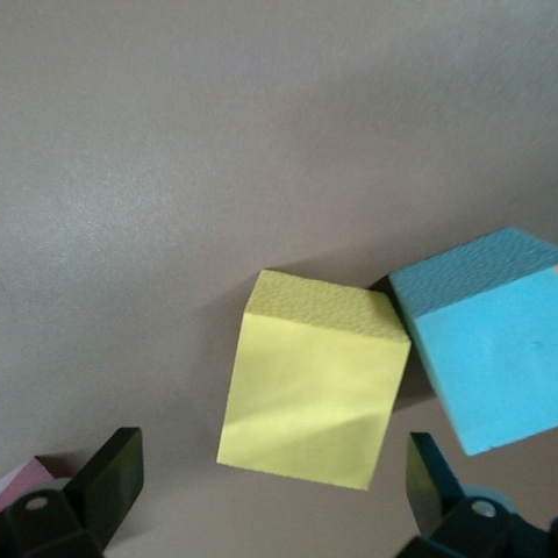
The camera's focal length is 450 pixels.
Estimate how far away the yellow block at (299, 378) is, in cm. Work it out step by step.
True size ≈ 5.9 cm
Opposite edges: (234, 365), (396, 397)
Size in pixels = √((396 - 234)² + (397 - 365)²) = 165 px
Depth = focal length × true size / size in pixels = 450 × 5.9 / 165 = 16.1 cm
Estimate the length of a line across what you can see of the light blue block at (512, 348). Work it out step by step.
True size ≈ 8.2 cm
Opposite edges: (475, 240), (541, 431)
Size in pixels = √((541 - 475)² + (431 - 240)²) = 202 px
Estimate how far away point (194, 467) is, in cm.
24.3
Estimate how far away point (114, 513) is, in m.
0.13
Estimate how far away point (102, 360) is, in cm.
22.5
